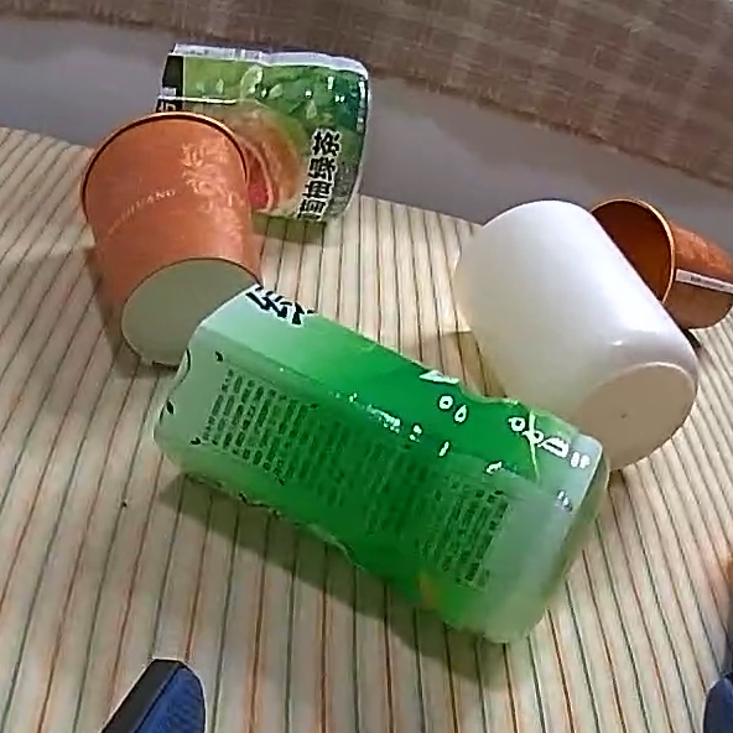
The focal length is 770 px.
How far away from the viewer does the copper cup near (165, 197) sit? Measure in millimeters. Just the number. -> 235
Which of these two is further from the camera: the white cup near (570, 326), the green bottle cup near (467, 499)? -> white cup
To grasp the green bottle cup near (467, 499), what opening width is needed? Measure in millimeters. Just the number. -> 54
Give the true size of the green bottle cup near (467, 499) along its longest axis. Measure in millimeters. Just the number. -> 114
